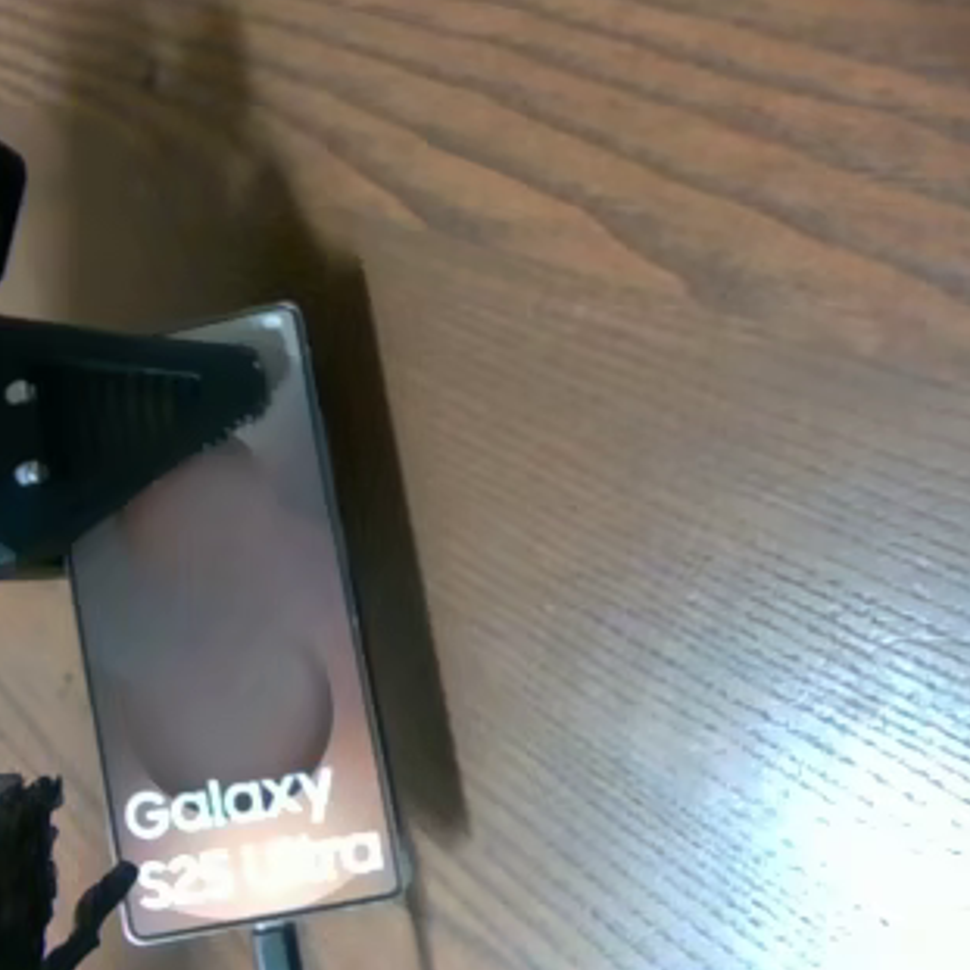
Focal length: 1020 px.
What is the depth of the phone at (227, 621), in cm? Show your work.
Actual size ≈ 7.4 cm
Edges: (82, 649), (349, 599)
Size in the image = √((349 − 82)² + (649 − 599)²) = 272 px
Depth = focal length × actual size ÷ size in the image = 1020 × 7.4 ÷ 272 = 27.8 cm
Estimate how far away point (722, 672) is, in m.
0.224
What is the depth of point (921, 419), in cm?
19.5
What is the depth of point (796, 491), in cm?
21.1
